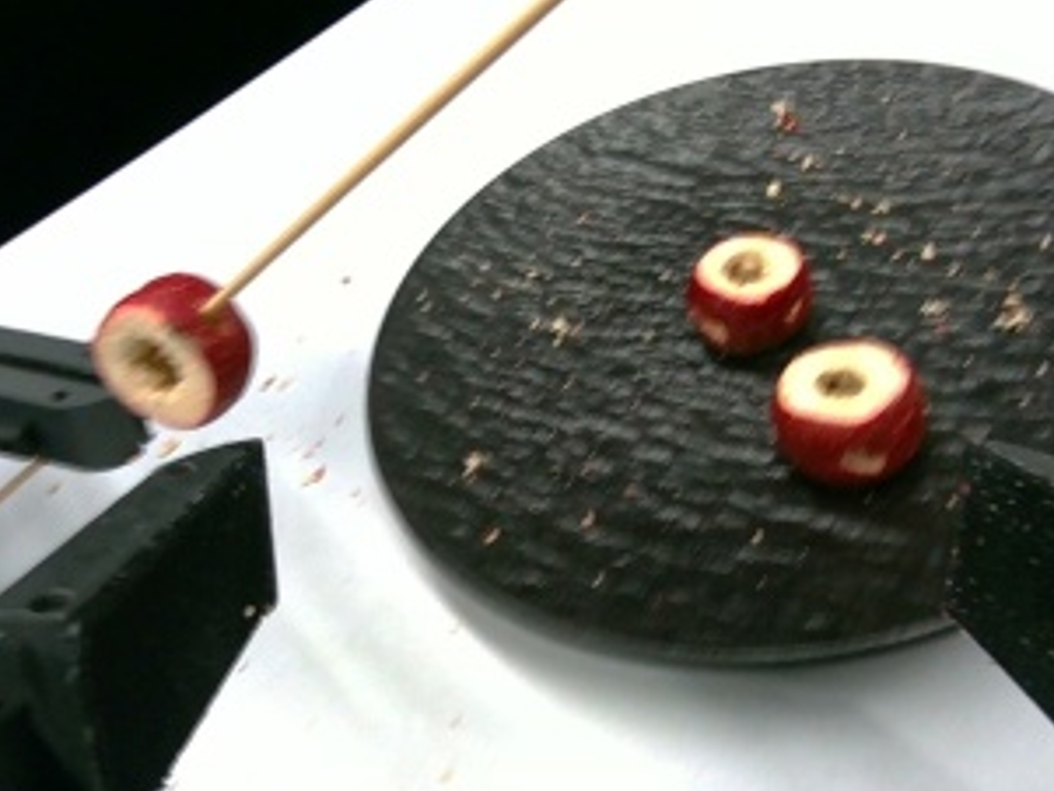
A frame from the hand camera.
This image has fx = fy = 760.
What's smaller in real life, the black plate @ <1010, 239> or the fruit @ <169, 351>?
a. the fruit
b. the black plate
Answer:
a.
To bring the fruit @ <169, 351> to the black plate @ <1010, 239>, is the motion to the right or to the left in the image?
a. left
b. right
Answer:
b.
